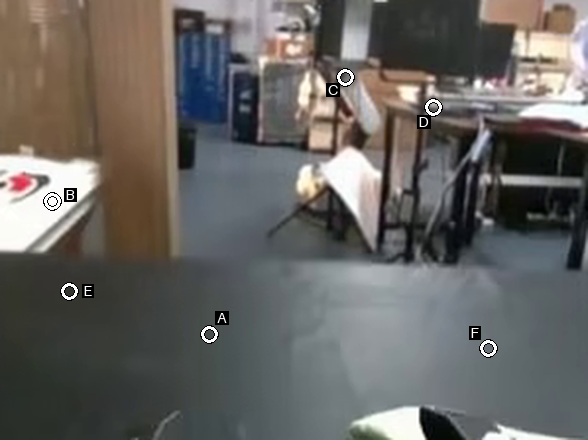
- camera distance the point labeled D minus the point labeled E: 218 centimetres
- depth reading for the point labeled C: 387 centimetres
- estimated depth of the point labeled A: 48 centimetres
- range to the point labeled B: 89 centimetres
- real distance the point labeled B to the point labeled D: 210 centimetres
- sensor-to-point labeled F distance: 49 centimetres
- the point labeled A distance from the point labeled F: 21 centimetres
